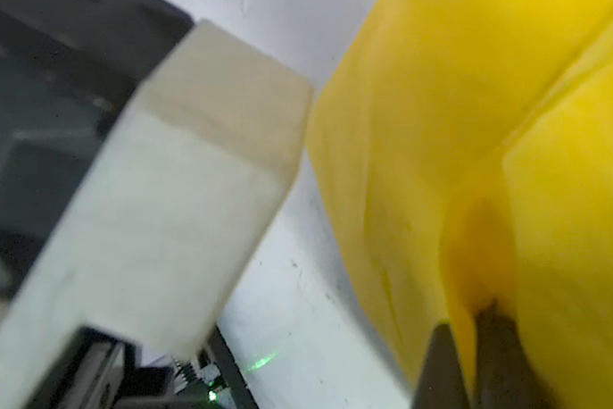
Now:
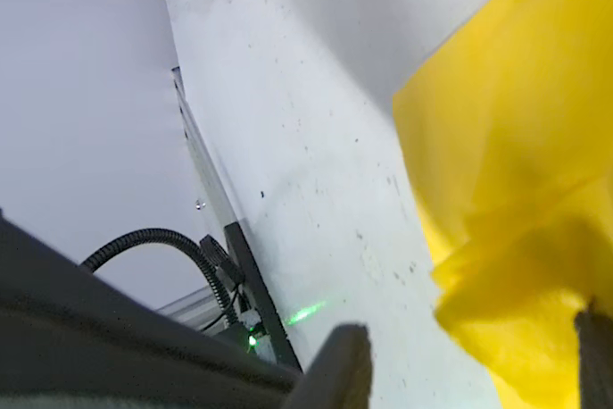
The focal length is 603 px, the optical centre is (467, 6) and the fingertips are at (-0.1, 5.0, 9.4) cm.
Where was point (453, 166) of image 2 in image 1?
[350, 176]
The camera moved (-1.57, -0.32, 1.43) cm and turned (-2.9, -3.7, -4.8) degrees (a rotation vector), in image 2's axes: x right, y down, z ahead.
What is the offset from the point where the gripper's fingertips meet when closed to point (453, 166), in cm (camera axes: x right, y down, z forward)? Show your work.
Same point in image 1: (350, 176)
Lens distortion: small
Without the rotation = (350, 176) rotated by (2.9, 3.7, 4.8) degrees = (379, 133)
Shift in x = 379 − 453 = -74 px
Pixels from centre = 379 − 467 = -88 px
Depth = (focal length × move right − pixels from centre × move ahead) ÷ shift = (603 × (-1.57) − (-88) × 1.43) ÷ (-74) = (-946.71 − (-125.84)) ÷ (-74) = -820.87 ÷ (-74) = 11.1 cm
Right of the camera ≈ -0.3 cm
Down from the camera ≈ 2.8 cm
From the fingertips = (right, down, depth) − fingertips = (-0.3, 2.8, 11.1) − (-0.1, 5.0, 9.4) = (-0.2, -2.2, 1.7) cm
Is that point where the fingertips would close? no
